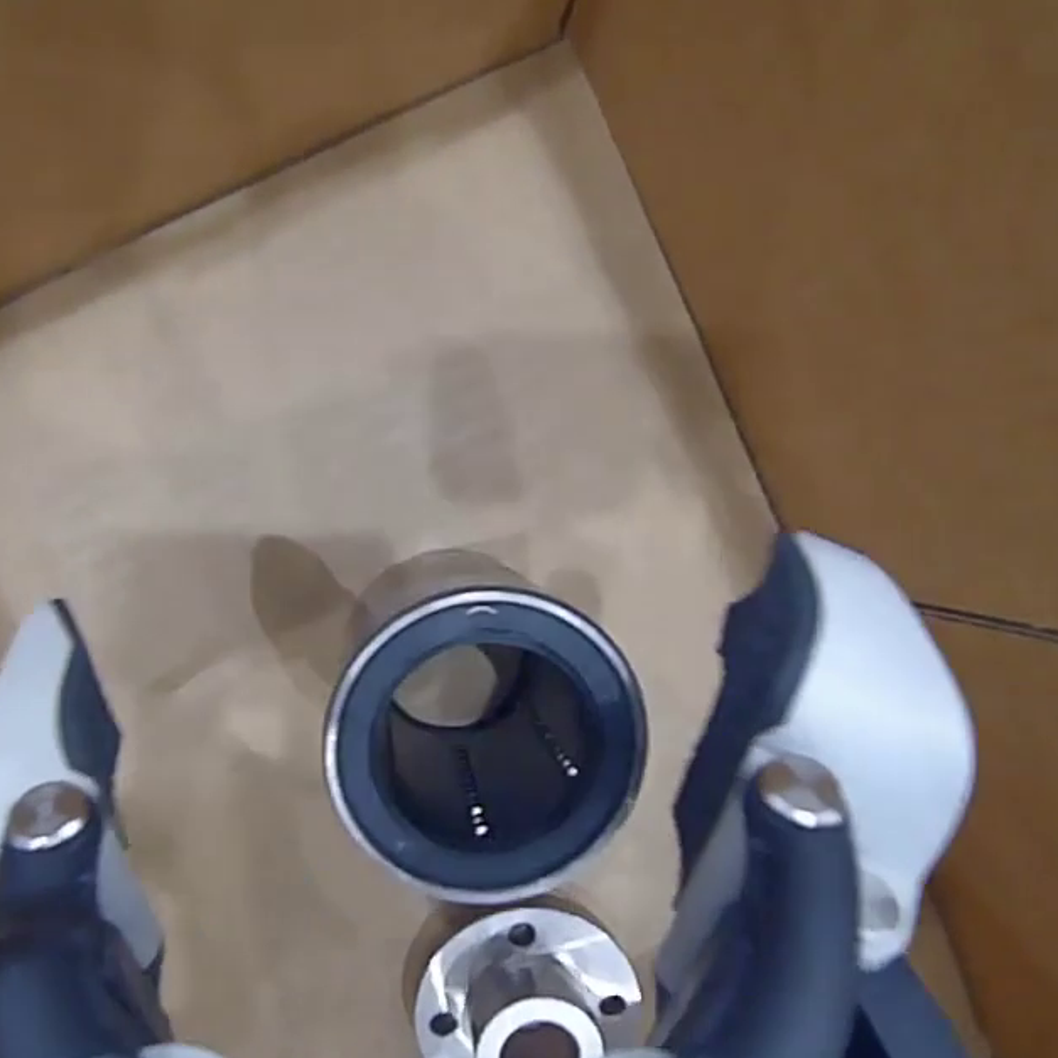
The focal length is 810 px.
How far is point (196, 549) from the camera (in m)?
0.183
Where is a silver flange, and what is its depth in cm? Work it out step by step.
Pixel: (529, 994)
Edges: (419, 1042), (622, 954)
Apparent size = √((622 − 419)² + (1042 − 954)²) = 221 px
Real size ≈ 5.3 cm
Depth = focal length × real size / apparent size = 810 × 5.3 / 221 = 19.4 cm
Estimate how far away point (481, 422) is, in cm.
18.2
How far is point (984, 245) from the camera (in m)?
0.102
